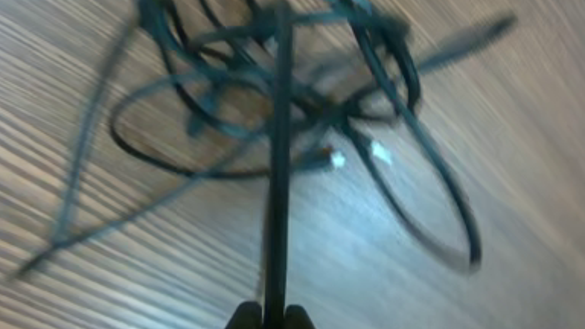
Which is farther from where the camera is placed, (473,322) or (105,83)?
(473,322)

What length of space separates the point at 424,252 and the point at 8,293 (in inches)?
10.00

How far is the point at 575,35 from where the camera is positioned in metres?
0.328

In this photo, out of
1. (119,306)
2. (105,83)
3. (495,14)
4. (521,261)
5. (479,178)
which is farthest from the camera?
(521,261)

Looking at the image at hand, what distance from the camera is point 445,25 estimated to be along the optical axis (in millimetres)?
285

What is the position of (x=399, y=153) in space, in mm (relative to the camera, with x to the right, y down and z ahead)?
(65, -7, 305)

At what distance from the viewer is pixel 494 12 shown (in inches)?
11.64

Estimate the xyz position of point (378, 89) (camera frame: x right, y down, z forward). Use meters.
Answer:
(0.048, -0.043, 0.282)

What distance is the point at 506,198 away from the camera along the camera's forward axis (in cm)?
35.8

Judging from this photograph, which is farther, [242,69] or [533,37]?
[533,37]

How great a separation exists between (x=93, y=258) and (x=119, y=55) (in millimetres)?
105

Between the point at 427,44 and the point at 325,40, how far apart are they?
0.066 meters

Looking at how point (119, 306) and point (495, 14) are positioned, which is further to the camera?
point (495, 14)

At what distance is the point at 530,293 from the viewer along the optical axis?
41.1 cm

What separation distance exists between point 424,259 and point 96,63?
248mm

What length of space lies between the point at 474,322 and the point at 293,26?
0.282m

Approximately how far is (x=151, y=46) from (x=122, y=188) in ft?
0.236

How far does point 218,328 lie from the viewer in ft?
0.982

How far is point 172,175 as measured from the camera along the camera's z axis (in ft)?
0.828

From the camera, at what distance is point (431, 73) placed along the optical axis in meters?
0.293

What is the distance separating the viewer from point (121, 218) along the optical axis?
9.83 inches

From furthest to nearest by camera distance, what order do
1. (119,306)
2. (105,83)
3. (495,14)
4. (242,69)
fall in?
(495,14)
(119,306)
(242,69)
(105,83)

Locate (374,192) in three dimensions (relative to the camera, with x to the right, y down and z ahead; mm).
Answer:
(50, 17, 309)
